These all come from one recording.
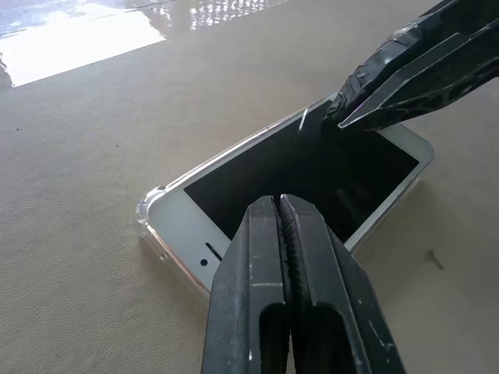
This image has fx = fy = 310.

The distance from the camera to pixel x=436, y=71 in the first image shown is 4 inches.
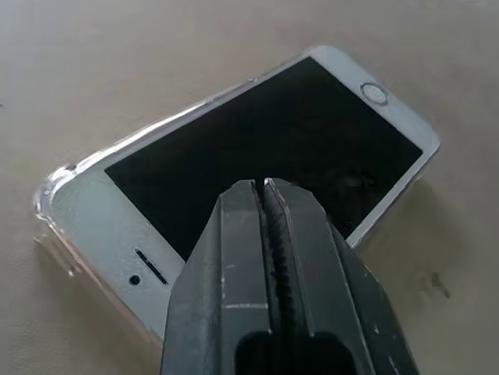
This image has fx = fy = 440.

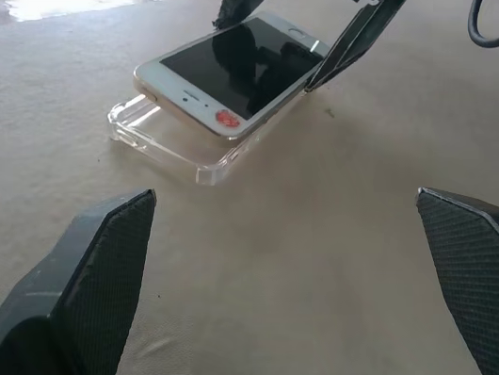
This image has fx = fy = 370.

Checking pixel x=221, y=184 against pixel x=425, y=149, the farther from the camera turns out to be pixel x=425, y=149.
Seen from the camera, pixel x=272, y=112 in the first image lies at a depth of 6 inches.
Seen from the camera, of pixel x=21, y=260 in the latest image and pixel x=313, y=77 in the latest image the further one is pixel x=313, y=77 in the latest image.
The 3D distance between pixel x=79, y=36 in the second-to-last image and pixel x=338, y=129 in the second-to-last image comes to 4 inches.
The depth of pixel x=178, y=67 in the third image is 7 inches.
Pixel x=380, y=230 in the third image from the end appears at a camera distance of 5 inches.
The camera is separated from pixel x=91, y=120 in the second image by 5 inches.
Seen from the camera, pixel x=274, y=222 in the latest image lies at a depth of 6 inches.
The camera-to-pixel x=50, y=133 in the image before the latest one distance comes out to 5 inches.
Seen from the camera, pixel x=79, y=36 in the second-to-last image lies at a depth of 6 inches.
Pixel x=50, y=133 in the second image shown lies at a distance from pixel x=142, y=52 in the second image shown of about 2 inches.
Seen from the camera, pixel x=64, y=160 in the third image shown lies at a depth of 6 inches.
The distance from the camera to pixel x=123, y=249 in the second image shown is 4 inches.
